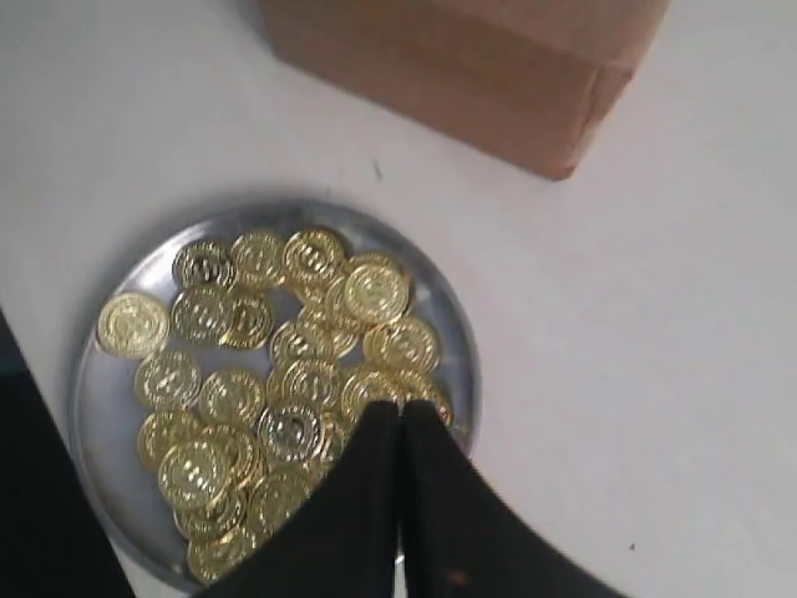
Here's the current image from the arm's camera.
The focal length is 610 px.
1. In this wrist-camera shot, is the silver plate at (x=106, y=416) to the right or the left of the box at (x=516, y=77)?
Left.
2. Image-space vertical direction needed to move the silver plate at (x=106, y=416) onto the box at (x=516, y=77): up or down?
Up.
